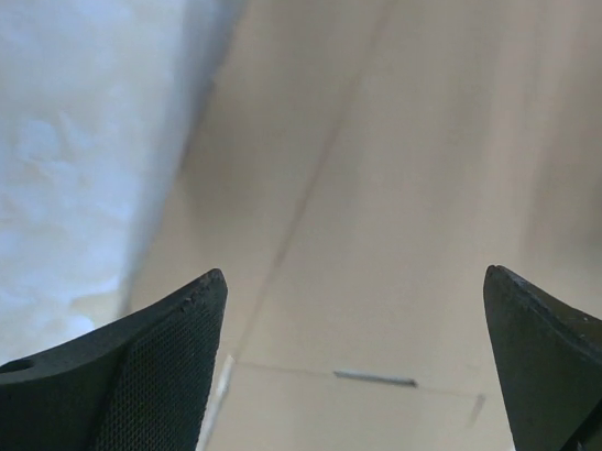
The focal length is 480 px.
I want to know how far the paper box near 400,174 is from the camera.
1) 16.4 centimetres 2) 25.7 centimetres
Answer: 2) 25.7 centimetres
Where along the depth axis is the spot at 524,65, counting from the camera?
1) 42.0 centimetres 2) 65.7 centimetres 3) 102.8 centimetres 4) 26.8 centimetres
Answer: 4) 26.8 centimetres
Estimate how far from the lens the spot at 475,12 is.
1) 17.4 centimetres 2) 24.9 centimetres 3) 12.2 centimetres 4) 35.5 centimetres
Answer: 2) 24.9 centimetres
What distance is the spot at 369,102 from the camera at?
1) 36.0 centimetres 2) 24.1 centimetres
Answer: 2) 24.1 centimetres
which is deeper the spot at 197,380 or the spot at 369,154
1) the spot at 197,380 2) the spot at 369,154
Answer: 2) the spot at 369,154
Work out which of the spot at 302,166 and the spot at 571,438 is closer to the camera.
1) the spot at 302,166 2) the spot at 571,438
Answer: 2) the spot at 571,438
